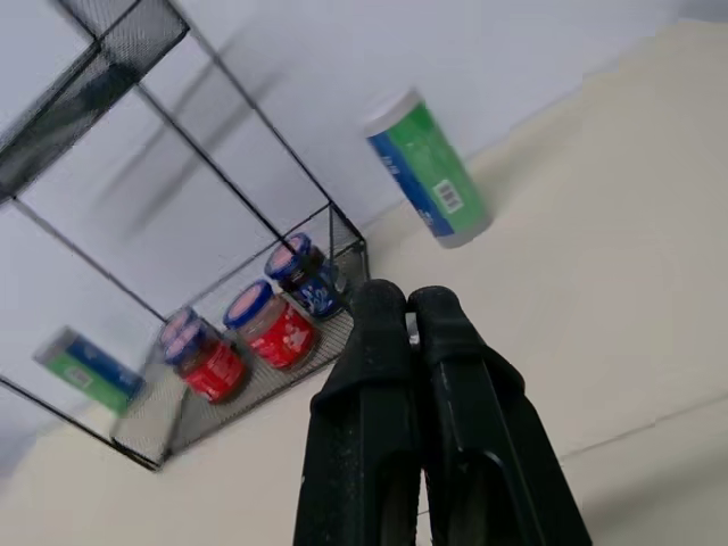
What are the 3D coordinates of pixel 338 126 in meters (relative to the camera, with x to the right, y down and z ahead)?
(-0.025, -0.174, 0.526)

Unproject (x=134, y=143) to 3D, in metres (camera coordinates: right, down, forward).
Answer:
(-0.273, -0.160, 0.539)

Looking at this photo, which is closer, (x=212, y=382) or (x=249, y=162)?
(x=212, y=382)

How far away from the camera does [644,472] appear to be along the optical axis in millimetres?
210

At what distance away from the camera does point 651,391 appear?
0.769 feet

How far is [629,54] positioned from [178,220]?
0.585m

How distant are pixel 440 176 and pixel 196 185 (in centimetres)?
32.8

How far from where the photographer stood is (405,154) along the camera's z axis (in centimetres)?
38.0

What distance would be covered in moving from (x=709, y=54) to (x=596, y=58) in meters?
0.109

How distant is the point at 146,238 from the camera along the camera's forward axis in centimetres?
60.3

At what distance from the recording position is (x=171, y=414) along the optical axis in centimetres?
54.8

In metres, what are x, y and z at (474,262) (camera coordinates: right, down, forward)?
(0.103, -0.011, 0.403)

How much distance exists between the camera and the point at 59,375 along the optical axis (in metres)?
0.575

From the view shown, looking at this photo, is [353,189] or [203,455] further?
[353,189]

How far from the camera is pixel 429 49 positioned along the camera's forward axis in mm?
490

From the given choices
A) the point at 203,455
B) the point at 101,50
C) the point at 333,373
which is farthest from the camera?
the point at 203,455

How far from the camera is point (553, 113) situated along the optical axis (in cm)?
51.2

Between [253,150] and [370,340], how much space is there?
510mm

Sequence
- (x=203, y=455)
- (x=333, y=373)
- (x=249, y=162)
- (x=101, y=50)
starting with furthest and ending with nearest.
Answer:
1. (x=249, y=162)
2. (x=203, y=455)
3. (x=101, y=50)
4. (x=333, y=373)

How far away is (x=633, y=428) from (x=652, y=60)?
431 mm

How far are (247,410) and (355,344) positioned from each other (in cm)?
40.5

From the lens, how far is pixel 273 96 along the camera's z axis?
509mm

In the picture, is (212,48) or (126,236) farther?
(126,236)
